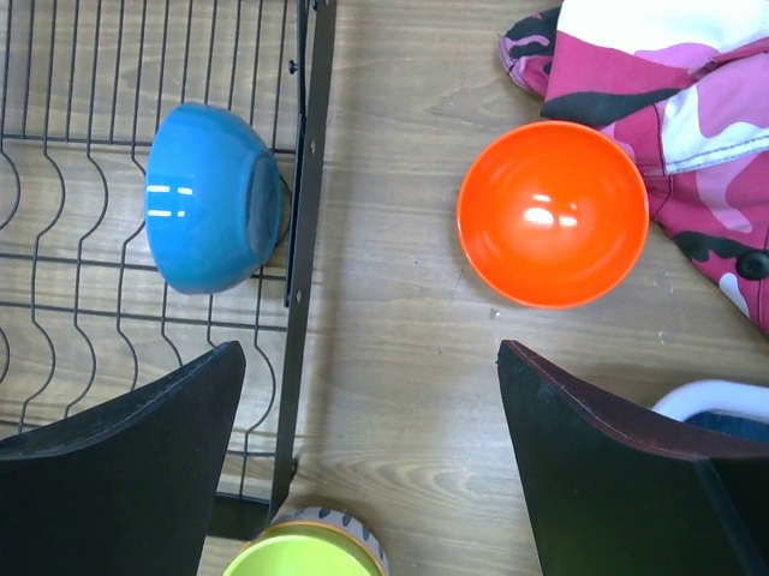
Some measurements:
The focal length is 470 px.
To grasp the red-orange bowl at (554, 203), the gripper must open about 11 cm.
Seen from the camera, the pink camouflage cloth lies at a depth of 28 cm.
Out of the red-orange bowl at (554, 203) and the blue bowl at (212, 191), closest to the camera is the blue bowl.
